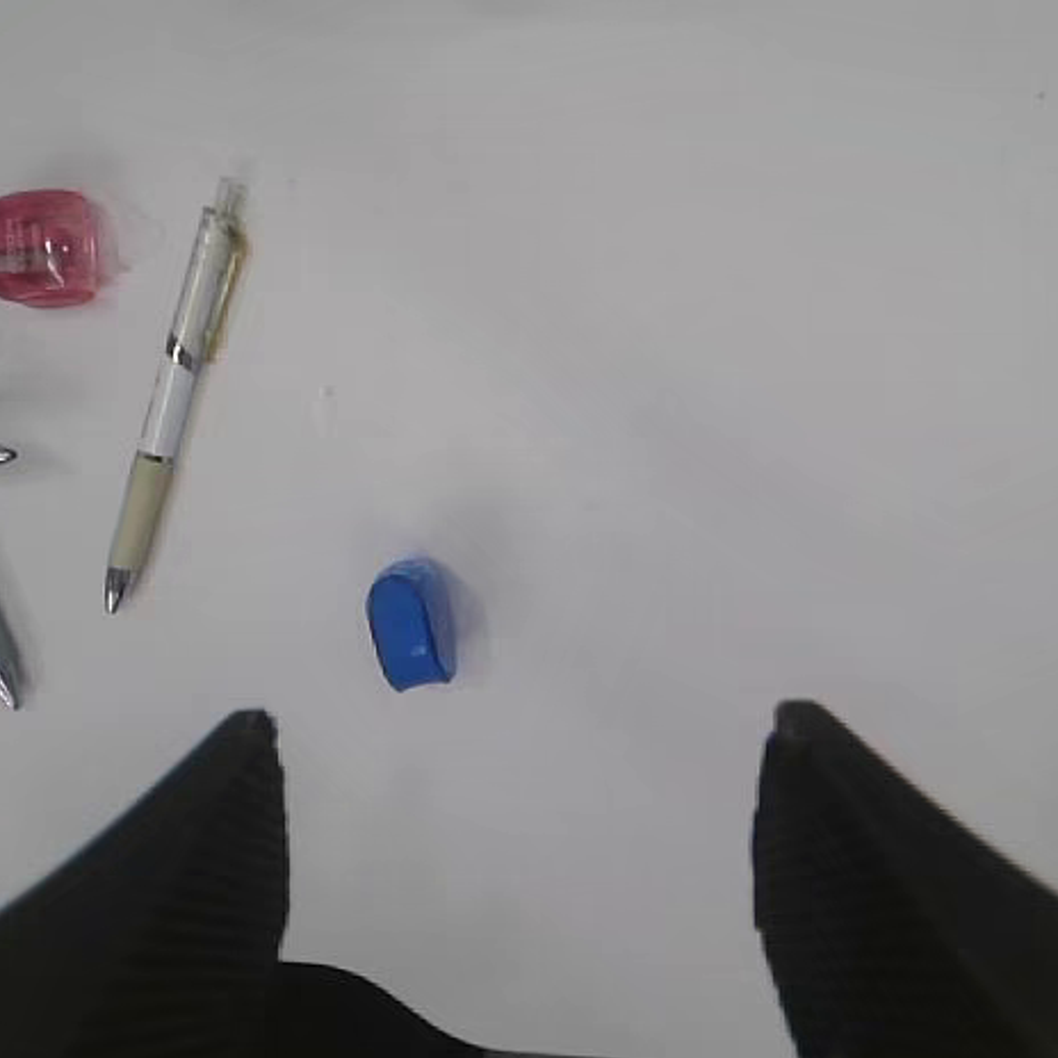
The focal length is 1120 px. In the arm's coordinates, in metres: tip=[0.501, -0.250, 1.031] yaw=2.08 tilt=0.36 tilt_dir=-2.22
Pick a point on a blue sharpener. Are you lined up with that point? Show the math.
Blue sharpener: at (411, 628)
Going straight down, the gripper lands at: (609, 507)
Offset right in the image ≈ -0.057 m
Offset up in the image ≈ -0.033 m
Image right, in the arm's axes = (cos(yaw), sin(yaw)) = (cos(2.08), sin(2.08)) = (-0.487, 0.873)
Image up, in the arm's axes = (-sin(yaw), cos(yaw)) = (-0.873, -0.487)
Move = offset right × image right + offset up × image up = -0.057 × (-0.487, 0.873) + (-0.033) × (-0.873, -0.487) = (0.057, -0.034) m
Target = tip + move = (0.501, -0.250) + (0.057, -0.034) = (0.558, -0.284) m
Distance to move = √(0.057² + (-0.034)²) = 0.066 m
Lined up (within 0.02 m)? 0.066 ≥ 0.02, so no
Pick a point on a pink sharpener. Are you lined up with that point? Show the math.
Pink sharpener: at (33, 242)
Going straight down, the gripper lands at: (609, 507)
Offset right in the image ≈ -0.188 m
Offset up in the image ≈ 0.084 m
Image right, in the arm's axes = (cos(yaw), sin(yaw)) = (cos(2.08), sin(2.08)) = (-0.487, 0.873)
Image up, in the arm's axes = (-sin(yaw), cos(yaw)) = (-0.873, -0.487)
Move = offset right × image right + offset up × image up = -0.188 × (-0.487, 0.873) + 0.084 × (-0.873, -0.487) = (0.018, -0.205) m
Target = tip + move = (0.501, -0.250) + (0.018, -0.205) = (0.519, -0.455) m
Distance to move = √(0.018² + (-0.205)²) = 0.206 m
Lined up (within 0.02 m)? 0.206 ≥ 0.02, so no
